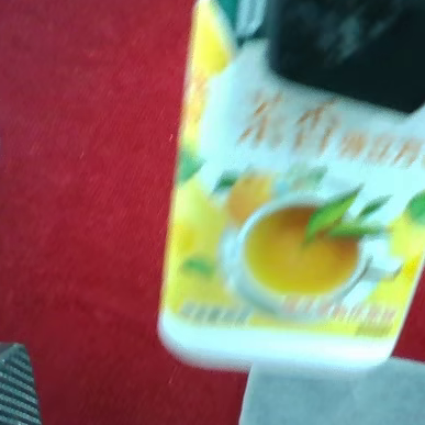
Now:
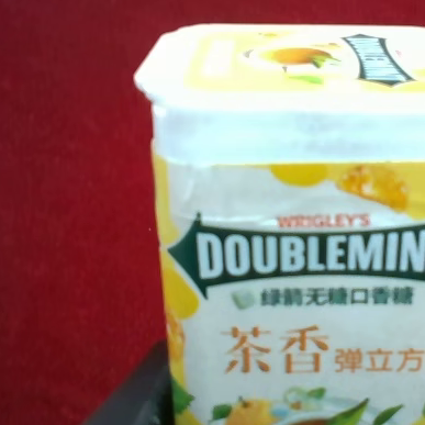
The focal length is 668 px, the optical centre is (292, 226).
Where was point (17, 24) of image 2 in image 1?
out of view
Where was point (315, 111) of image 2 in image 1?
out of view
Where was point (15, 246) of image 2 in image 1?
[41, 156]
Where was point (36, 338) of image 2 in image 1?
[67, 245]
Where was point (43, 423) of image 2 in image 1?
[78, 324]
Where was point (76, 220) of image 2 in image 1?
[99, 128]
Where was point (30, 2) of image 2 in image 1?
out of view
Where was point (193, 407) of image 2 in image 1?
moved
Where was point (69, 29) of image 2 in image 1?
out of view
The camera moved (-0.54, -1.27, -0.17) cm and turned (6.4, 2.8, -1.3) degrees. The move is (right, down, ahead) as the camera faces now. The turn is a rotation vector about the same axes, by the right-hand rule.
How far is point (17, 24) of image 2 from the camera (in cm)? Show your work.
Match in image 1: out of view, so can't triangulate
Depth by eye ≈ 47.2 cm
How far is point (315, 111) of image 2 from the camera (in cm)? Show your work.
Match in image 1: out of view, so can't triangulate
Depth by eye ≈ 7.1 cm
